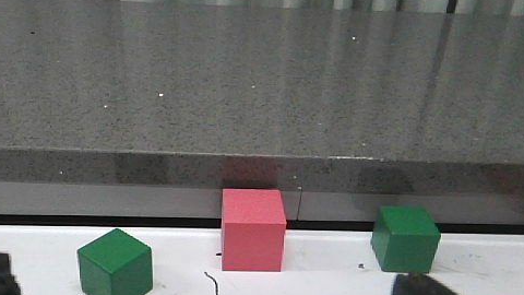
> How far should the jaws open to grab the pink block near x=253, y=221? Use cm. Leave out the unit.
6.0
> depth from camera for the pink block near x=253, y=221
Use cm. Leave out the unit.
50.1
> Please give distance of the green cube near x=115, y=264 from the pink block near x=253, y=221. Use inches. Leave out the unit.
5.2
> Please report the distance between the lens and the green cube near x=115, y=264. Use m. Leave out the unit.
0.460
